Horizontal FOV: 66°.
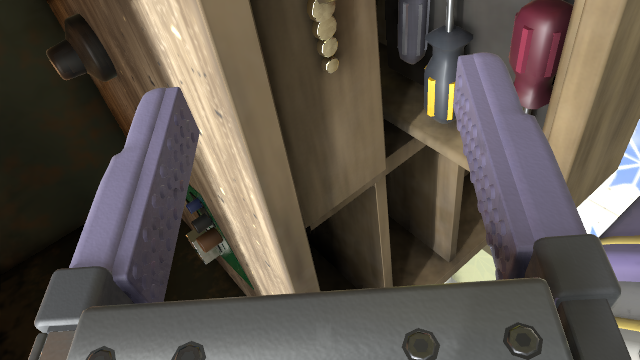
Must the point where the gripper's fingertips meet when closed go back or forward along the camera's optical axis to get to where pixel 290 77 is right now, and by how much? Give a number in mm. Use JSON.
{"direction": "forward", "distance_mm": 124}

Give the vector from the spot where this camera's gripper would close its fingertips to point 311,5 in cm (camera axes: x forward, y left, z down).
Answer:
(10.4, 0.4, -6.0)

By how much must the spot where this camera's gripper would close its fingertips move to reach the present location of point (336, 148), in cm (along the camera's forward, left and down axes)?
(17.9, -1.0, 0.2)

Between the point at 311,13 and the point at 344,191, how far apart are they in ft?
0.450

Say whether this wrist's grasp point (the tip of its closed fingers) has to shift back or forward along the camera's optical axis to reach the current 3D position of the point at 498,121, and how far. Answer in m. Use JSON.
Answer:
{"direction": "back", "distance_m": 0.026}

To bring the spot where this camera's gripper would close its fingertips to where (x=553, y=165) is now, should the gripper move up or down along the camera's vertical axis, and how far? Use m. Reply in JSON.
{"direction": "down", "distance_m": 0.019}

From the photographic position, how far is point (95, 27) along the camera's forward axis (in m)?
0.392

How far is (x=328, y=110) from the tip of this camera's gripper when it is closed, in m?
0.157

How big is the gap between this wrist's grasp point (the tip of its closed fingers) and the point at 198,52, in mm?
110

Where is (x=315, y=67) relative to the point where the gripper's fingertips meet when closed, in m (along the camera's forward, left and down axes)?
(0.132, 0.002, -0.037)

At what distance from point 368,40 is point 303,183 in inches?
3.66

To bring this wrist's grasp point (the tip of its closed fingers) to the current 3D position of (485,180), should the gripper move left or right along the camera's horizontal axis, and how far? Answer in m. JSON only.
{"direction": "right", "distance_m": 0.033}

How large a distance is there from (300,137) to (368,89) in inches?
2.09

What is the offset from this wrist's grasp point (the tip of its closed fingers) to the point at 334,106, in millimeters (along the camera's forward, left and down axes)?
(158, -9, -21)

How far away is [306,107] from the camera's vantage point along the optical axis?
27.2cm

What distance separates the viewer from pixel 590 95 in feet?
0.737

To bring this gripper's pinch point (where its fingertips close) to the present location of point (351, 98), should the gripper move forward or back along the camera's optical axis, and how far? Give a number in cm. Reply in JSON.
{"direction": "forward", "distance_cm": 16.4}

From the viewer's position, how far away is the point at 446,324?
0.217 feet

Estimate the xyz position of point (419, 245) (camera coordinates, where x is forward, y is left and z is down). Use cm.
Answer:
(61.9, -12.5, 8.2)

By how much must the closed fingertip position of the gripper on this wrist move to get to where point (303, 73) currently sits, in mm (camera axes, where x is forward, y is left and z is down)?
(129, 8, -34)
